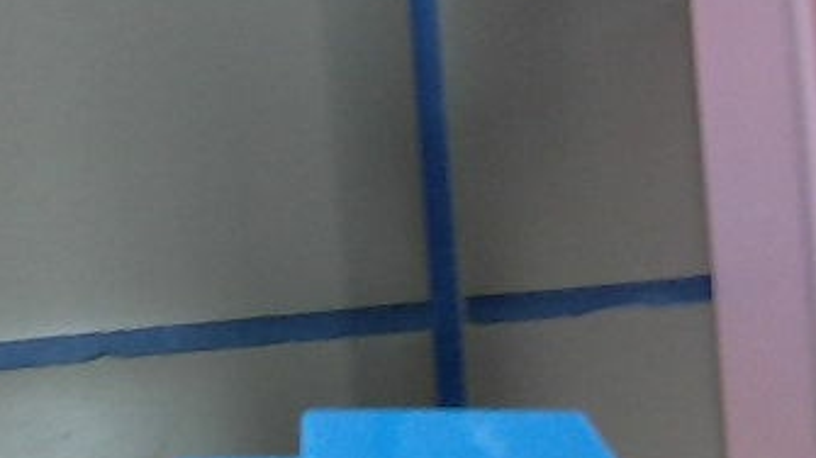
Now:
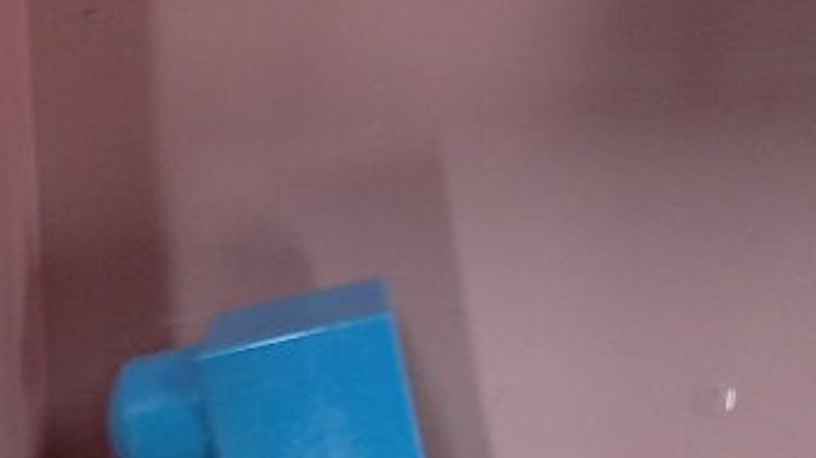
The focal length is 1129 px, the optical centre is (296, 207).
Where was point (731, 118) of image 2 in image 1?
out of view
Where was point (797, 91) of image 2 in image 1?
out of view
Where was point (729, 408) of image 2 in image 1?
out of view
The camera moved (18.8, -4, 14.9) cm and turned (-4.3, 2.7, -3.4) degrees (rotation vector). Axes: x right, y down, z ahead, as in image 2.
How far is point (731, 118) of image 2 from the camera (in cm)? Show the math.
Same point in image 1: out of view, so can't triangulate
Depth by eye: about 25.7 cm
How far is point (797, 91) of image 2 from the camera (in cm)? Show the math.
Same point in image 1: out of view, so can't triangulate
Depth by eye: about 25.7 cm
